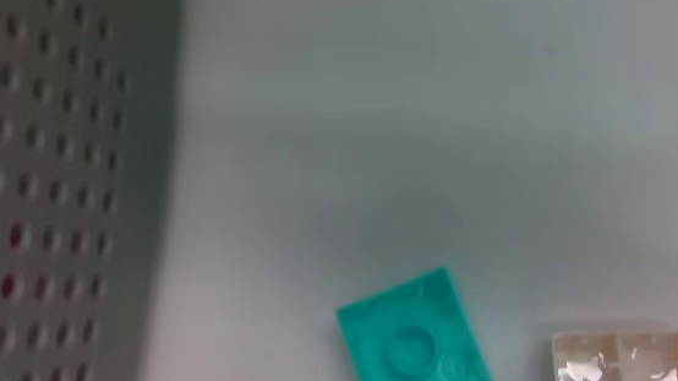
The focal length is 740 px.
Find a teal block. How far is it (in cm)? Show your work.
Position in the image: (409, 335)
Edge pixels: (356, 370), (469, 326)
Span in pixels = sqrt((469 - 356)^2 + (370 - 326)^2) = 121 px
Physical span ≈ 3.1 cm
Depth = focal length * physical span / span in pixels = 740 * 3.1 / 121 = 19.0 cm
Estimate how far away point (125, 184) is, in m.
0.19
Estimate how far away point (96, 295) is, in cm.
17.8
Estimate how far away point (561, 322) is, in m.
0.19
